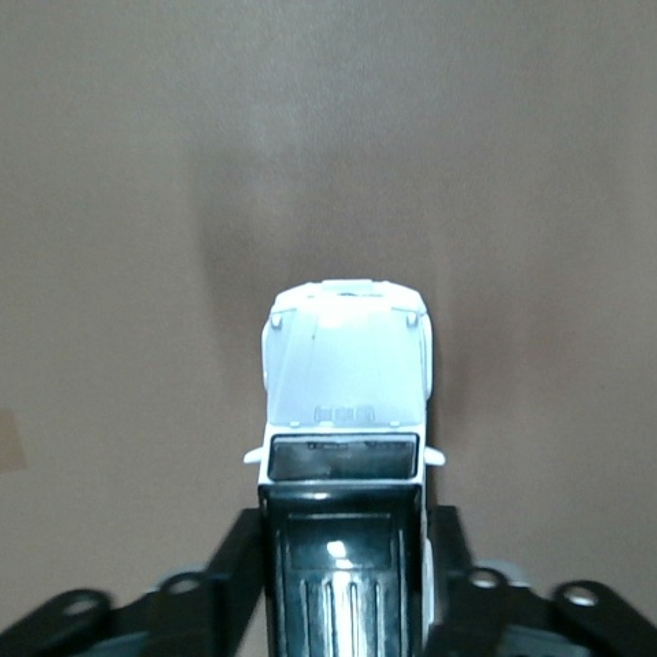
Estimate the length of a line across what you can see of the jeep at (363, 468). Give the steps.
Actual span ≈ 4.4 cm
Endpoints: (260, 468), (424, 468)
Span in pixels = 424 − 260 = 164 px
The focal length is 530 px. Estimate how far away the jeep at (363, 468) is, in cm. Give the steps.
Distance from the camera = focal length × actual span ÷ span in pixels = 530 × 4.4 ÷ 164 = 14.2 cm
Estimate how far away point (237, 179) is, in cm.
17.2
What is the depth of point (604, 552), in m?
0.187
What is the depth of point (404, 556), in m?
0.139
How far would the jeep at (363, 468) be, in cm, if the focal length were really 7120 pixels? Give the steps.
Distance from the camera = focal length × actual span ÷ span in pixels = 7120 × 4.4 ÷ 164 = 191.0 cm
